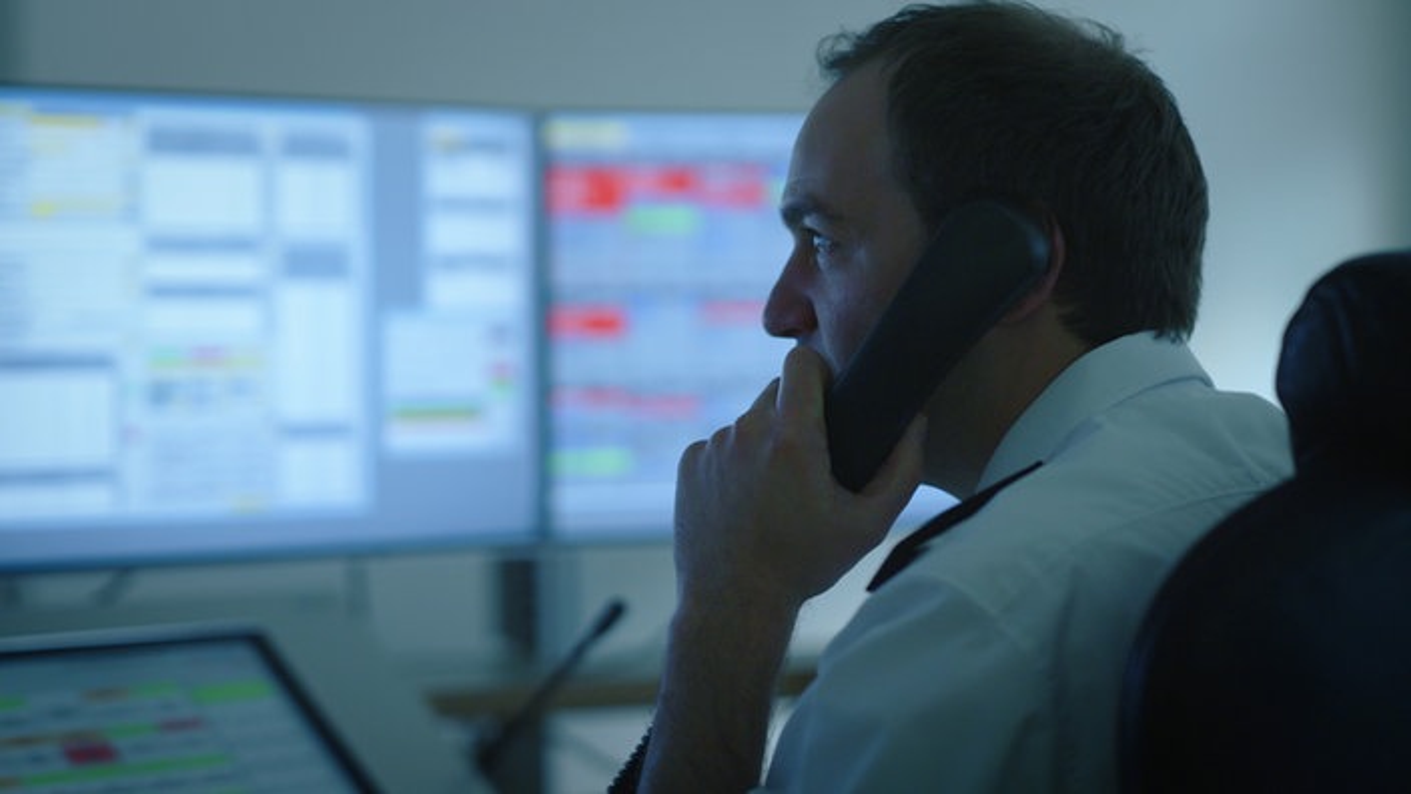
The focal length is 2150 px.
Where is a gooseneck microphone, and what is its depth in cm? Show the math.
Position in the image: (544, 692)
Opposite edges: (478, 766), (622, 600)
Size in the image = √((622 − 478)² + (766 − 600)²) = 220 px
Real size ≈ 15.8 cm
Distance = focal length × real size / size in the image = 2150 × 15.8 / 220 = 154.4 cm
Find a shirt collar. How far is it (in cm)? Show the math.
Position in the image: (1089, 395)
Opposite edges: (977, 486), (1181, 343)
Size in the image = √((1181 − 977)² + (486 − 343)²) = 249 px
Real size ≈ 13.5 cm
Distance = focal length × real size / size in the image = 2150 × 13.5 / 249 = 116.6 cm
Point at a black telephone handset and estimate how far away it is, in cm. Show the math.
Position in the image: (930, 329)
Opposite edges: (832, 468), (1019, 211)
Size in the image = √((1019 − 832)² + (468 − 211)²) = 318 px
Real size ≈ 17.3 cm
Distance = focal length × real size / size in the image = 2150 × 17.3 / 318 = 117.0 cm
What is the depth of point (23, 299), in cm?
169.7
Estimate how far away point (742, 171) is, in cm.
193.7
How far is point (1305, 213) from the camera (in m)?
2.294
